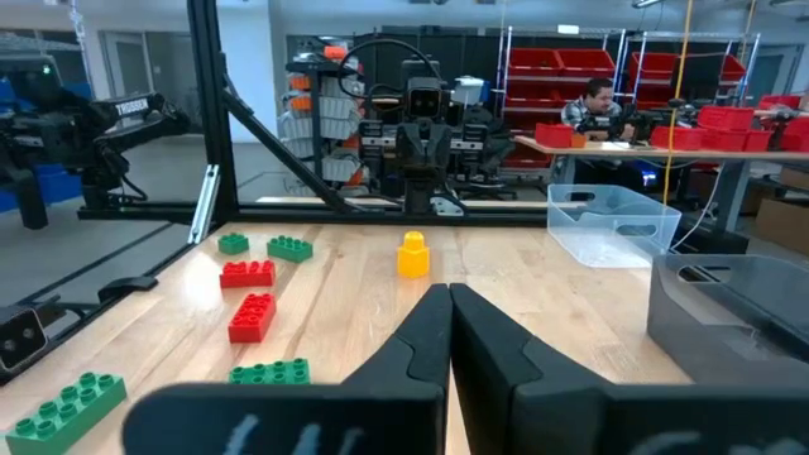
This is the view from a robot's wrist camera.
(1) If you cropped inward from the right edge of this photo, which would be cut off first, the yellow block near (x=413, y=253) or the small red block near (x=250, y=320)?
Solution: the yellow block
(2) If someone blew on the white rectangular plastic bin near (x=611, y=225) from the side facing away from the middle of the photo, which way would it drift in the image, right or left?
Solution: left
(3) If the small red block near (x=250, y=320) drifted to the right in the image, would it gain clearance from the yellow block near (x=413, y=253)?
Solution: no
(4) If the hand sits mid-frame, which side of it, right or left, has less room to spare because of the white rectangular plastic bin near (x=611, y=225)?
Solution: right
